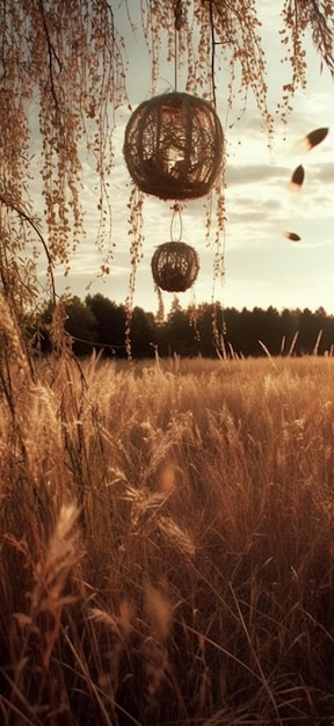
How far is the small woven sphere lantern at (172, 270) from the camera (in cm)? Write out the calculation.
Edge pixels: (175, 241), (175, 293)
Real size: about 28.3 cm
Size in pixels = 293 - 241 = 52 px
Focal length: about 770 px
Distance = focal length * real size / size in pixels = 770 * 28.3 / 52 = 419.1 cm
